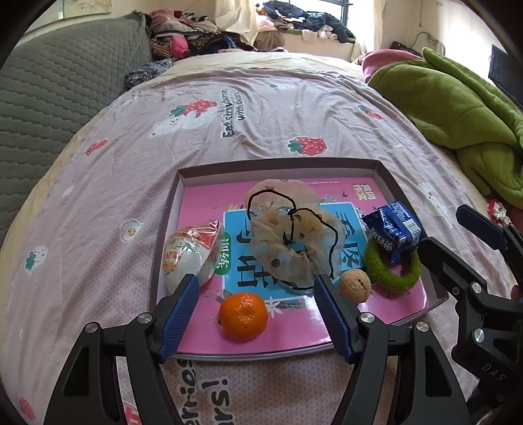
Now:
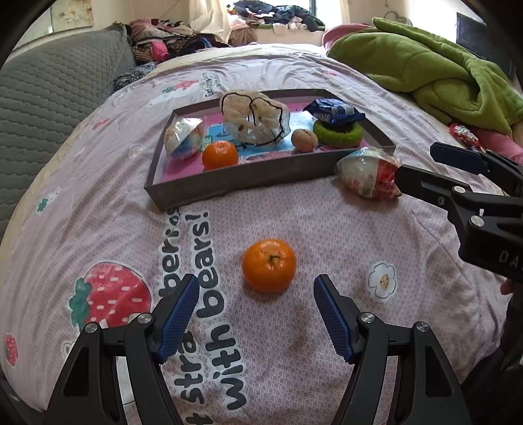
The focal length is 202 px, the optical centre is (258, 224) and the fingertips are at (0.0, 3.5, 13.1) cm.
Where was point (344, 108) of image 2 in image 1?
[412, 235]
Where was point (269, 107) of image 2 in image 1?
[318, 224]
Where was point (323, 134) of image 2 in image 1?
[378, 274]
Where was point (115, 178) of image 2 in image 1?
[106, 276]
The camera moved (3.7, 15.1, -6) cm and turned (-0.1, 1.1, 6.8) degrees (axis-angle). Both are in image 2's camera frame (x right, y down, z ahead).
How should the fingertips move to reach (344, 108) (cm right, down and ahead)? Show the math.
In image 1: (412, 235)
Lens distortion: too large to triangulate
Depth by eye: about 22.6 cm
Right of the camera: about 11.8 cm
Down from the camera: about -15.9 cm
Offset = (right, down, depth) - fingertips = (11.8, -15.9, 22.6) - (0.0, 3.5, 13.1) = (11.8, -19.4, 9.5) cm
Between the fingers? no
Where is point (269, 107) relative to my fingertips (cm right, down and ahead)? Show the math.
In image 1: (318, 224)
Lens distortion: too large to triangulate
Depth by eye: about 24.0 cm
Right of the camera: about 1.5 cm
Down from the camera: about -15.7 cm
Offset = (right, down, depth) - fingertips = (1.5, -15.7, 24.0) - (0.0, 3.5, 13.1) = (1.5, -19.2, 10.9) cm
Between the fingers? no
